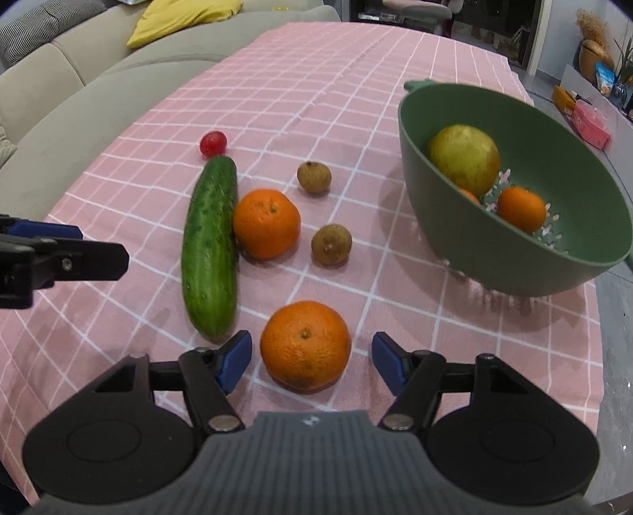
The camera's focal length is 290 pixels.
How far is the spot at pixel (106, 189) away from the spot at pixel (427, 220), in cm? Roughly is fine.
34 cm
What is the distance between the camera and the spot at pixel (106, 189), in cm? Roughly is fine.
28 cm
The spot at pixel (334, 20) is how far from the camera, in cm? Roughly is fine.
111 cm
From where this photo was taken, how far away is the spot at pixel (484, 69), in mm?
463 mm
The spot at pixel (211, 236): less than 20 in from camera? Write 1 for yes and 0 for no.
1
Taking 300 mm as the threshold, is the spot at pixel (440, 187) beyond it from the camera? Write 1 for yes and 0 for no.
0
